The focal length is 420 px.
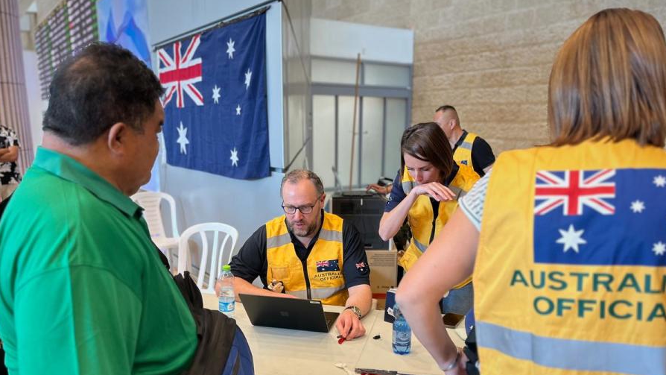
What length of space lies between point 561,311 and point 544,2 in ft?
18.7

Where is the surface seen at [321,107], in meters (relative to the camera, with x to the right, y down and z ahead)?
(-0.18, -1.24, 6.44)

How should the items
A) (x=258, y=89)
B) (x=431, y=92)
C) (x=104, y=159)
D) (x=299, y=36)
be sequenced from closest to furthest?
(x=104, y=159)
(x=258, y=89)
(x=299, y=36)
(x=431, y=92)

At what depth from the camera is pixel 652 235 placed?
66 cm

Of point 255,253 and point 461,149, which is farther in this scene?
point 461,149

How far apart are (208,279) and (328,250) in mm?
2401

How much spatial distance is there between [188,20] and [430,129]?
306cm

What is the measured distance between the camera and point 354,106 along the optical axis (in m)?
6.68

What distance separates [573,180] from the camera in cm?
68

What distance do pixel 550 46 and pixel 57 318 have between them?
19.5 ft

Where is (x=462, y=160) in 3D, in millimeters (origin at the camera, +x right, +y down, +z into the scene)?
(1051, -218, 3394)

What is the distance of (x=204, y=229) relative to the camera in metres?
3.06

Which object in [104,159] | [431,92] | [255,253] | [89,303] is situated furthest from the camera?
[431,92]

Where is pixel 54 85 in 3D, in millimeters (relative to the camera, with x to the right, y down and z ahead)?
(-494, -181, 728)

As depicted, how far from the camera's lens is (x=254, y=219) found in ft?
11.4

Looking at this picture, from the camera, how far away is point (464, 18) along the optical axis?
6124 mm

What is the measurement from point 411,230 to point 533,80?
4194mm

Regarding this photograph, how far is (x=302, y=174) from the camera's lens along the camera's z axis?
2.15 m

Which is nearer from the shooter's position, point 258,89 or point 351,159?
point 258,89

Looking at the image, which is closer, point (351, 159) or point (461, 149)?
point (461, 149)

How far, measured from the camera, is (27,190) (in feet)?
2.24

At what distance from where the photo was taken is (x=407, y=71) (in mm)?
6982

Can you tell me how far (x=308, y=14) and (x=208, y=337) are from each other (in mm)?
5129
